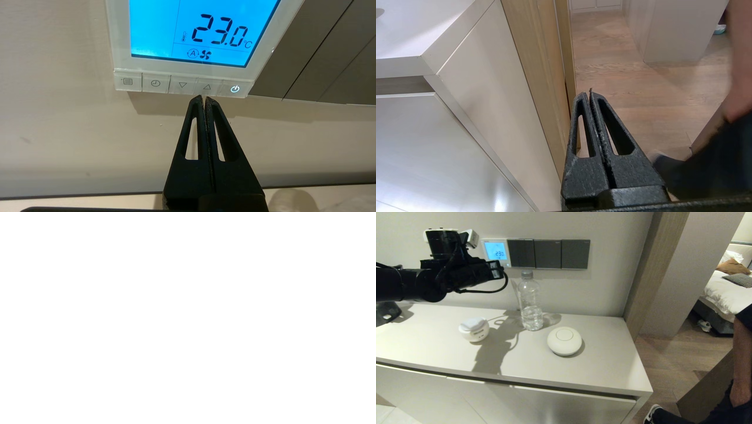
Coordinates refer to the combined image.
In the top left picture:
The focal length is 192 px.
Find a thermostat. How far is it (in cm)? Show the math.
Position in the image: (123, 63)
Edges: (112, 49), (274, 49)
Span in pixels = 274 - 112 = 162 px
True span ≈ 8.6 cm
Depth = focal length · true span / span in pixels = 192 · 8.6 / 162 = 10.2 cm
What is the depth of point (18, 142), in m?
0.179
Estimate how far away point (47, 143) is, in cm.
18.4
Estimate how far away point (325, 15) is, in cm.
9.6
